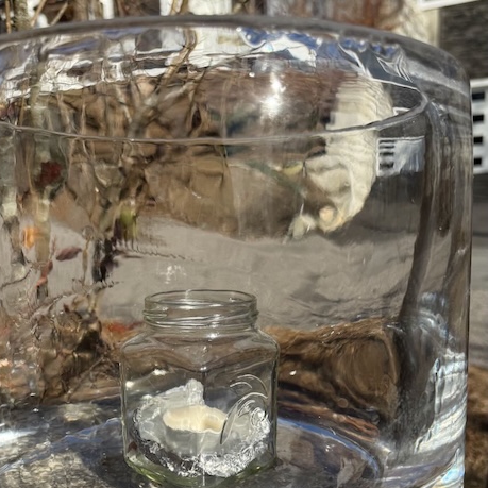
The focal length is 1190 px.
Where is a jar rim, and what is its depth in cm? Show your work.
Location: (200, 308)
Opposite edges: (144, 309), (256, 307)
Apparent size = sqrt((256 - 144)^2 + (309 - 307)^2) = 112 px
True size ≈ 4.5 cm
Depth = focal length * true size / apparent size = 1190 * 4.5 / 112 = 47.8 cm
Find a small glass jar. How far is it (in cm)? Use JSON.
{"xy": [199, 390], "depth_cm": 46.8}
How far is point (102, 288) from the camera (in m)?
0.484
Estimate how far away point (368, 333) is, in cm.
43.9
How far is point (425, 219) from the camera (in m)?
0.397
